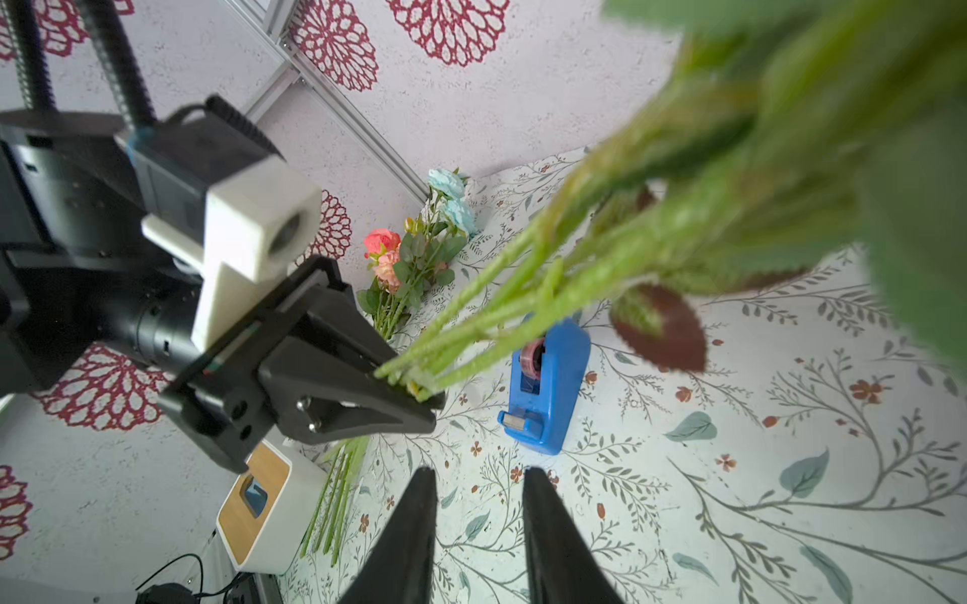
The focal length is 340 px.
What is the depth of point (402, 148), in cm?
80.2
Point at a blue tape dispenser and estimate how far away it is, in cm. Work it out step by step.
Location: (544, 381)
Edges: (511, 372), (578, 392)
Span in the image = sqrt((578 - 511)^2 + (392 - 372)^2) = 70 px
Physical span ≈ 6.6 cm
Depth = focal length * physical span / span in the image = 340 * 6.6 / 70 = 32.1 cm
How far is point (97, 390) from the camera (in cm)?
55.0
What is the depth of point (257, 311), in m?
0.162
